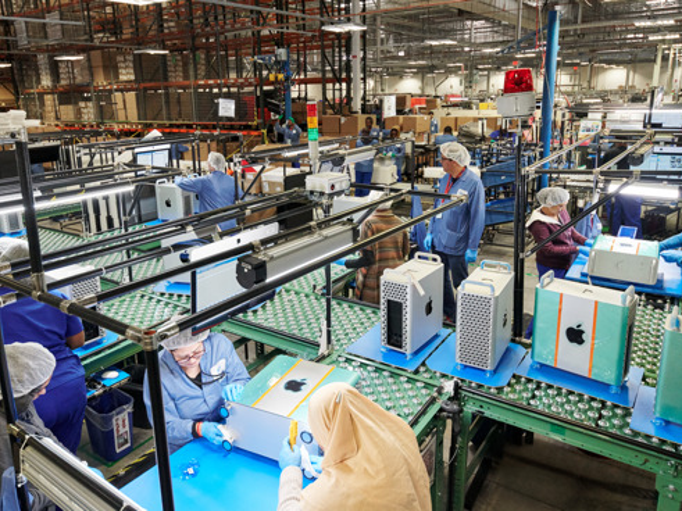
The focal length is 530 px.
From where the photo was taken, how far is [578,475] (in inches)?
156

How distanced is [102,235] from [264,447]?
4852mm

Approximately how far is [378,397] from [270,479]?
0.81 meters

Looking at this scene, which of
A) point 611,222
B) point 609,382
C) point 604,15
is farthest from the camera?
point 604,15

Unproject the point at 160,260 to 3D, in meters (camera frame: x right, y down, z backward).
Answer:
(-1.74, 0.05, -5.04)

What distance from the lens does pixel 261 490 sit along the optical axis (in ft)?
7.55

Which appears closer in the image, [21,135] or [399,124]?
[21,135]

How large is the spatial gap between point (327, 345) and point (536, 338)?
1.22m

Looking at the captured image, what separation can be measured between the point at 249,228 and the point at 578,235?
3.90 metres

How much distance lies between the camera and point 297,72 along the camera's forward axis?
14.8m

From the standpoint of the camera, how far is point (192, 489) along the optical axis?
2.30m

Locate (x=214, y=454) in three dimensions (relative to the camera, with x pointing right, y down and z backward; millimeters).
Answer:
(-608, 956, -2525)

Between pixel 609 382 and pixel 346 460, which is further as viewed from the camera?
pixel 609 382

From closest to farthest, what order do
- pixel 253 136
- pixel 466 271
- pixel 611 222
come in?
1. pixel 466 271
2. pixel 611 222
3. pixel 253 136

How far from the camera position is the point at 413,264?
332 centimetres

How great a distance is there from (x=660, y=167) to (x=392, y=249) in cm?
633

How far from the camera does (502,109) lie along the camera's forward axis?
4982 millimetres

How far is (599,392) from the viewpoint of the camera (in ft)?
9.60

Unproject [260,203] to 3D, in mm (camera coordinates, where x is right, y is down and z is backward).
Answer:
(-430, -276, -2808)

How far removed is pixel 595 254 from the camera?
441 centimetres

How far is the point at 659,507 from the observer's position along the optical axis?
2618mm

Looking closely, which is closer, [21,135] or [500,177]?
[21,135]

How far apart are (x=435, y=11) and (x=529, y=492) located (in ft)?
55.5
